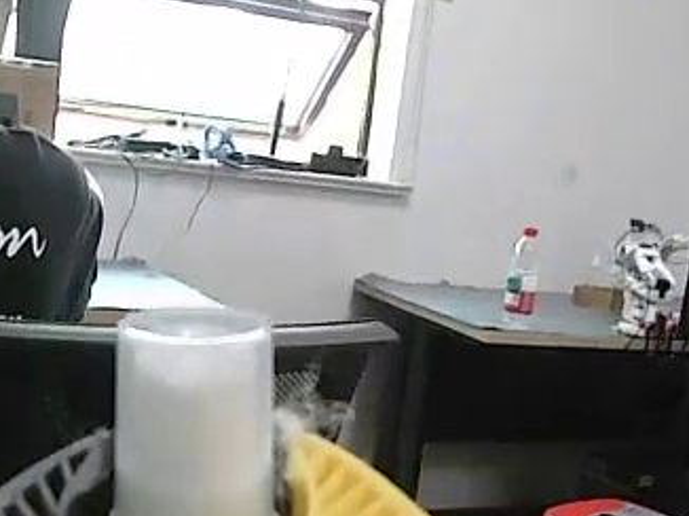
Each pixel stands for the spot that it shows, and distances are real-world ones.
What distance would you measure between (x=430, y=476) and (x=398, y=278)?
0.505 metres

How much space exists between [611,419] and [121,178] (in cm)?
141.8

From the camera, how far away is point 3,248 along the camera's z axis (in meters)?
0.767

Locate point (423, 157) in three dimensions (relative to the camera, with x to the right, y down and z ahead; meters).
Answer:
(0.201, -0.258, 2.491)

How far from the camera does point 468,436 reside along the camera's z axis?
8.045 feet

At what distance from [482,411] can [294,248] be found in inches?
24.51

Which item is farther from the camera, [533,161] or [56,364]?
[533,161]

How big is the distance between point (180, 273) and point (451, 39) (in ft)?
2.987

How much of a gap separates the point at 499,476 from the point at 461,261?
56.1 centimetres

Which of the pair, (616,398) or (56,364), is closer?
(56,364)

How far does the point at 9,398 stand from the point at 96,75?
5.732 feet

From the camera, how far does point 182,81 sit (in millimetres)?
2283

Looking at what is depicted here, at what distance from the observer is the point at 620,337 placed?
2.169 metres

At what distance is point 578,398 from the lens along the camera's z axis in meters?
2.557

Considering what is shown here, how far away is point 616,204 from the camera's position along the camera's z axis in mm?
2722

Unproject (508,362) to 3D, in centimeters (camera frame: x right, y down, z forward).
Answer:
(40.4, 26.1, 245.3)

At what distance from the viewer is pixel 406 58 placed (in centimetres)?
242.4

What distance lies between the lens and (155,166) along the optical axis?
222.0 cm

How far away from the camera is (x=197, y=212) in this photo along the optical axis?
2.275m

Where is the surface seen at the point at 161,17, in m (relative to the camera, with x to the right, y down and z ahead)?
(-0.433, -0.571, 2.233)

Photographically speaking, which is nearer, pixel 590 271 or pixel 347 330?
pixel 347 330
